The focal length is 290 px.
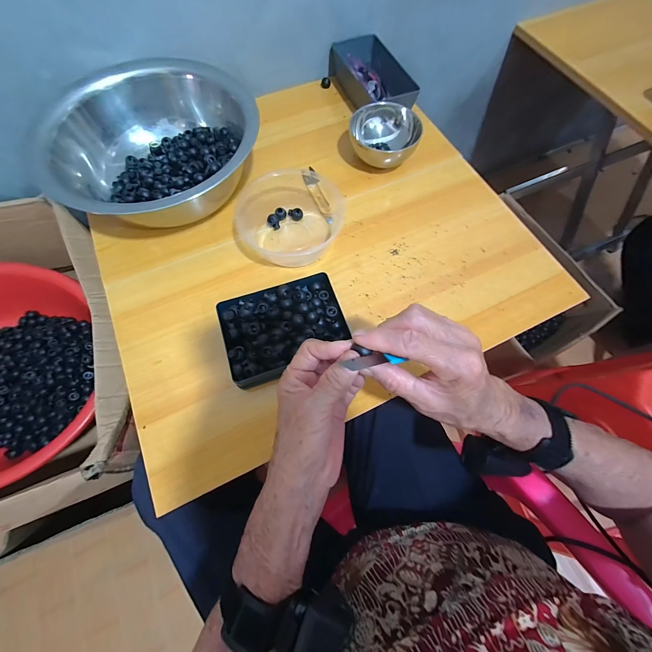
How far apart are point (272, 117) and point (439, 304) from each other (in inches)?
17.65

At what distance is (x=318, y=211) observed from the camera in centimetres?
44.8

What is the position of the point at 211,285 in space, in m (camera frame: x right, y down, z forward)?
(-0.160, -0.056, 0.406)

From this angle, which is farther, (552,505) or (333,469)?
(552,505)

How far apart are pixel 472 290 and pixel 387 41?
517 mm

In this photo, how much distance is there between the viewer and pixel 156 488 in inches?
12.09

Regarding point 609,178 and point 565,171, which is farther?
point 609,178

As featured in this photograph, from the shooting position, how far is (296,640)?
8.51 inches

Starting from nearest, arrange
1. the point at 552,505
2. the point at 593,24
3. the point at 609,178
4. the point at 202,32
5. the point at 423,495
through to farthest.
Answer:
the point at 552,505, the point at 423,495, the point at 202,32, the point at 593,24, the point at 609,178

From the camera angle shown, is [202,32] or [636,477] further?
[202,32]

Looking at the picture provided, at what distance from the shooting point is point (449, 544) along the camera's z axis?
0.313 meters

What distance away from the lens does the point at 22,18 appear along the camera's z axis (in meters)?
0.365

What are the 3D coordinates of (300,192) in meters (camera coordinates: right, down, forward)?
(-0.041, -0.213, 0.464)

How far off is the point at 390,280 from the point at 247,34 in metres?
0.460

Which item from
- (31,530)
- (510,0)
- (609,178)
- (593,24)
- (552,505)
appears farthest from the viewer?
(609,178)

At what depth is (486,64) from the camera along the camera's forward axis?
0.711 metres

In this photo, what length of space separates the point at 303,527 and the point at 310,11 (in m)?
0.706

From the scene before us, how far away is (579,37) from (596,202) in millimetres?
725

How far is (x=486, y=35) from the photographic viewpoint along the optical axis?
2.137 ft

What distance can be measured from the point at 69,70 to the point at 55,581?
1.059 meters

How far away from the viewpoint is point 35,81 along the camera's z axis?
0.413m

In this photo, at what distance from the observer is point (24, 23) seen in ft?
1.210

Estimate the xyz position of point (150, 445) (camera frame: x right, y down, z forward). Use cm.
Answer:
(-19.5, 13.2, 32.3)
